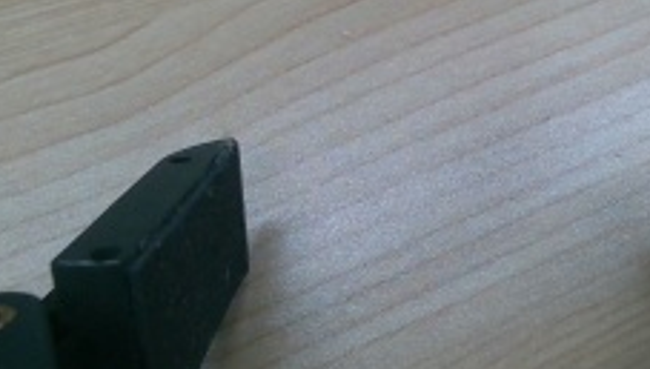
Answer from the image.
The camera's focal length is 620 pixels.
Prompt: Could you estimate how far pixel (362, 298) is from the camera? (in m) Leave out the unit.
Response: 0.112

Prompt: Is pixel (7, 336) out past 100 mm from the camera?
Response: no

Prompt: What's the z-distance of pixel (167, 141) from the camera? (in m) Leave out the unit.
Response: 0.124

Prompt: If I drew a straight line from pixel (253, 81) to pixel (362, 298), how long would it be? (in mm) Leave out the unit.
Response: 50

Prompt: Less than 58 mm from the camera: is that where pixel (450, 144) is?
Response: no

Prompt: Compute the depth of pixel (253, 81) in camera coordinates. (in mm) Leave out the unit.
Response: 129

